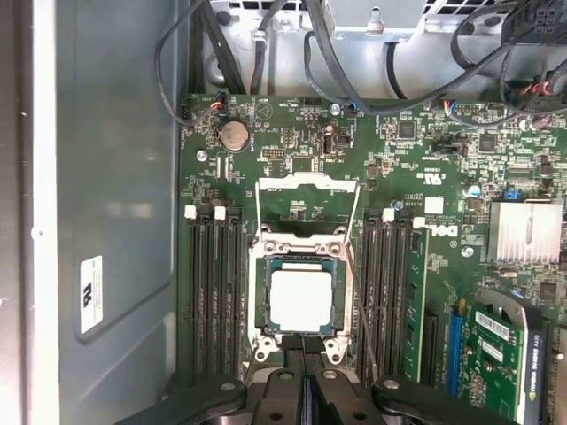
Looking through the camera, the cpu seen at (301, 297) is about 254 millimeters away.
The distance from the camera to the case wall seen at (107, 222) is 164 millimeters.
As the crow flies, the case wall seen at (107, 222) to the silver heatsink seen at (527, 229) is 268 millimeters.
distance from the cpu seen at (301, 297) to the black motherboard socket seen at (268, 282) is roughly 26 millimeters
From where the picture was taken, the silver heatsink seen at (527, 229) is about 246 millimeters away.
